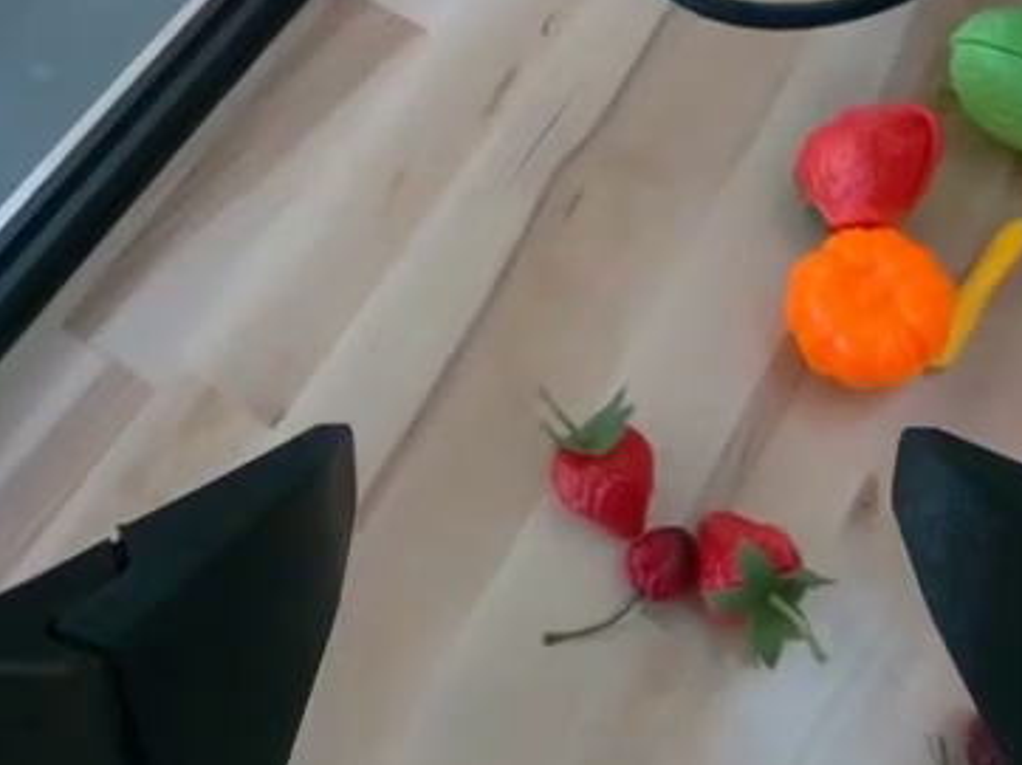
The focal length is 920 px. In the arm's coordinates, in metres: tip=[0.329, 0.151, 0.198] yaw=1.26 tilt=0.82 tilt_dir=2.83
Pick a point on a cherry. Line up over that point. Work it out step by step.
Cherry: pixel (659, 563)
Going straight down, the gripper lands at: (582, 648)
Offset right in the picture ~ 0.022 m
Offset up in the picture ~ 0.022 m
Picture right, in the arm's axes = (cos(yaw), sin(yaw)) = (cos(1.26), sin(1.26)) = (0.306, 0.952)
Picture up, in the arm's axes = (-sin(yaw), cos(yaw)) = (-0.952, 0.306)
Move = offset right * picture right + offset up * picture up = 0.022 * (0.306, 0.952) + 0.022 * (-0.952, 0.306) = (-0.014, 0.028) m
New position = tip + move = (0.329, 0.151) + (-0.014, 0.028) = (0.315, 0.179) m
Distance to move = sqrt((-0.014)**2 + 0.028**2) = 0.031 m
Lined up before the move (within 0.02 m)? 0.031 >= 0.02, so no
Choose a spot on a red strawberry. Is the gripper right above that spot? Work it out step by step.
Red strawberry: pixel (868, 162)
Going straight down, the gripper lands at: (582, 648)
Offset right in the picture ~ 0.096 m
Offset up in the picture ~ 0.144 m
Picture right, in the arm's axes = (cos(yaw), sin(yaw)) = (cos(1.26), sin(1.26)) = (0.306, 0.952)
Picture up, in the arm's axes = (-sin(yaw), cos(yaw)) = (-0.952, 0.306)
Move = offset right * picture right + offset up * picture up = 0.096 * (0.306, 0.952) + 0.144 * (-0.952, 0.306) = (-0.108, 0.135) m
New position = tip + move = (0.329, 0.151) + (-0.108, 0.135) = (0.221, 0.286) m
Distance to move = sqrt((-0.108)**2 + 0.135**2) = 0.173 m
Lined up (within 0.02 m)? 0.173 >= 0.02, so no
